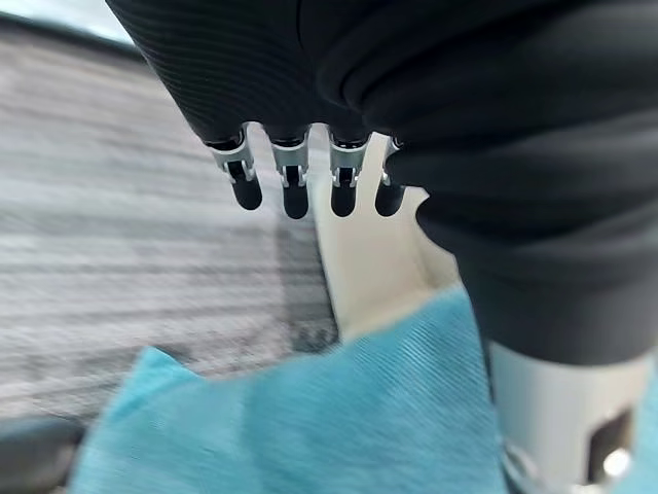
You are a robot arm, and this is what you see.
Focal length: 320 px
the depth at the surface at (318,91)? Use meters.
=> Maybe 0.079 m.
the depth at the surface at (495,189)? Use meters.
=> Maybe 0.054 m.
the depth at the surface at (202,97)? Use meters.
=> Maybe 0.090 m.
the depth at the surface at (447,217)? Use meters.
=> Maybe 0.067 m.
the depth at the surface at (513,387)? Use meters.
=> Maybe 0.070 m.
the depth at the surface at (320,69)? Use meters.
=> Maybe 0.069 m.
